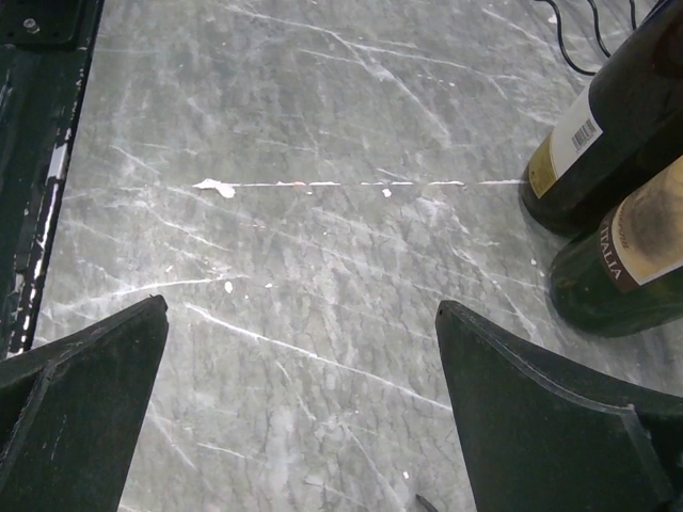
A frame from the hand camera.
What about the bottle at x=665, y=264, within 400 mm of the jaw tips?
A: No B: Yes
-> B
